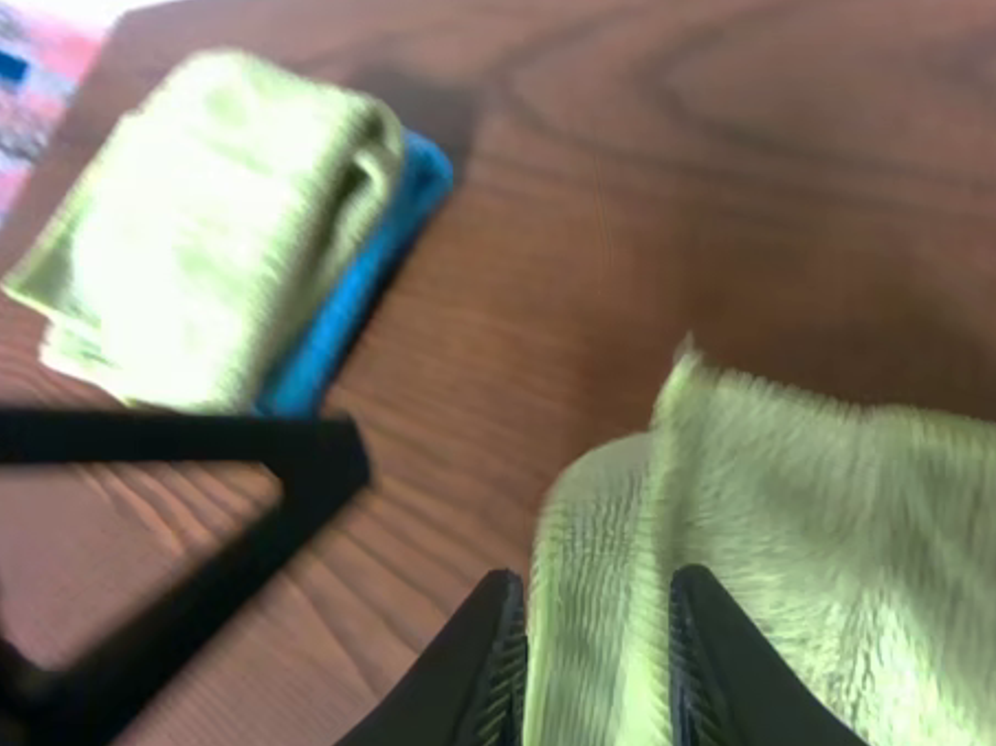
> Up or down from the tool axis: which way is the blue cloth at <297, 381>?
down
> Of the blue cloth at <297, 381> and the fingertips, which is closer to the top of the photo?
the blue cloth at <297, 381>
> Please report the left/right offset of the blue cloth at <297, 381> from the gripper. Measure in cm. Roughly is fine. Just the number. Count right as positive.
-12
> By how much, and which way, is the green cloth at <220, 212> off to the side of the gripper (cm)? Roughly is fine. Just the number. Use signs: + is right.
-15
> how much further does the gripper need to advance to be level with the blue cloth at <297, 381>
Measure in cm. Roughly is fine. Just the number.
19
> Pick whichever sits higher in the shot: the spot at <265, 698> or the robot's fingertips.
the robot's fingertips
